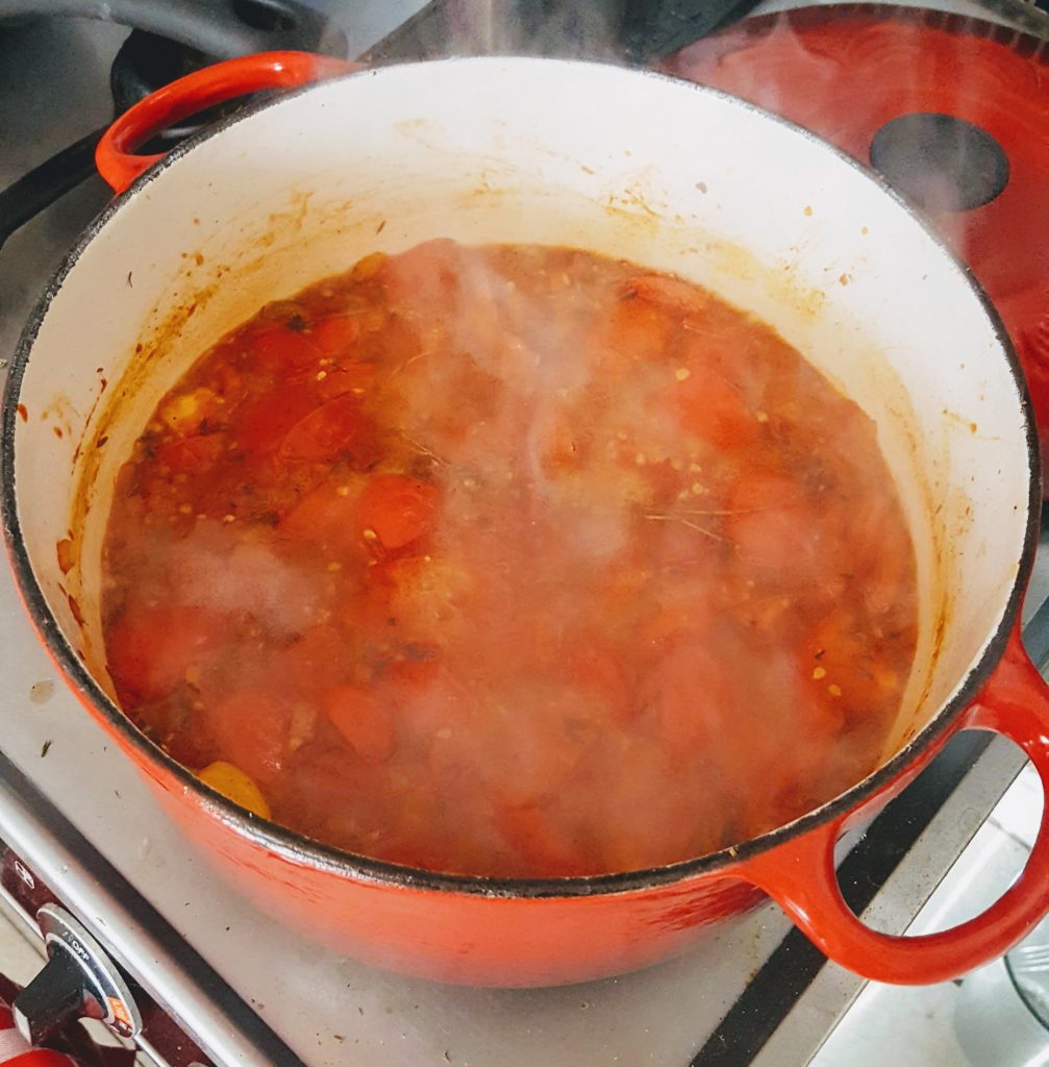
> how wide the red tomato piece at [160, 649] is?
~1.0 in.
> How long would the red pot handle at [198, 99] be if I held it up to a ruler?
~3.4 in.
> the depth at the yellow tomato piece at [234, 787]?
~18.5 in.
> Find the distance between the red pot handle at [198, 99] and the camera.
~20.9 in.
